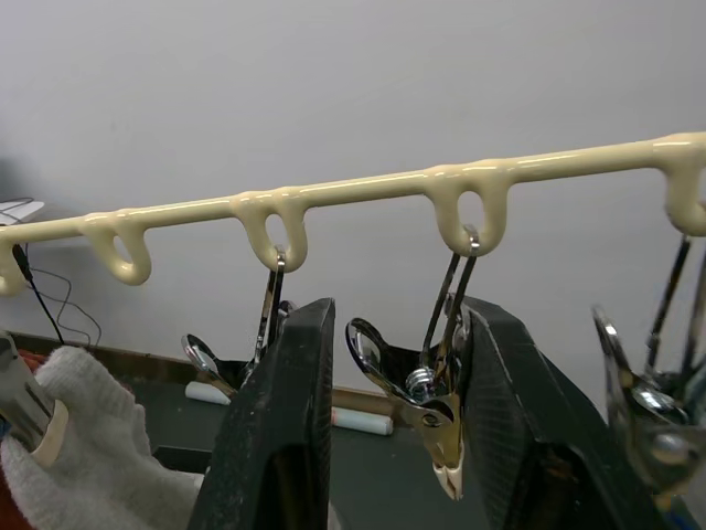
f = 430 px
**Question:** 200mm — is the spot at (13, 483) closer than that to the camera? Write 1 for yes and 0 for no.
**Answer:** 1

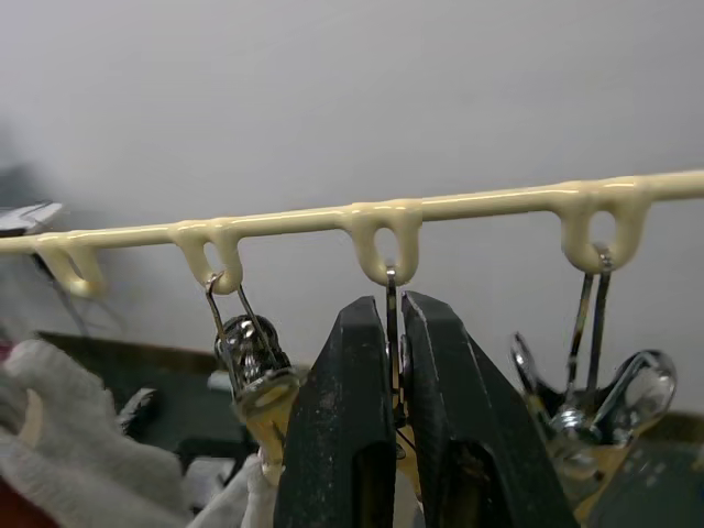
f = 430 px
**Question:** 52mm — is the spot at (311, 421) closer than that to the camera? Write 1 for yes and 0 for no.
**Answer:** 0

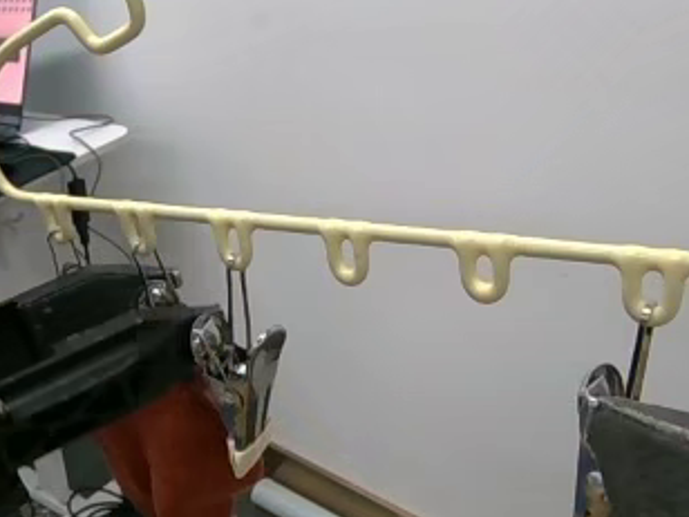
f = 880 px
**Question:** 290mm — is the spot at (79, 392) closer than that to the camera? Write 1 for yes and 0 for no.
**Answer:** 1

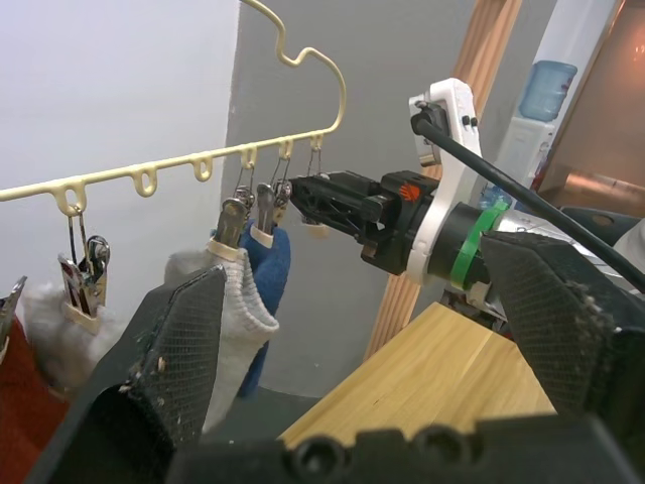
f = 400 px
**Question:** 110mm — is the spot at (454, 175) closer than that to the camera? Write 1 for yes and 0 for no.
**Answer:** 0

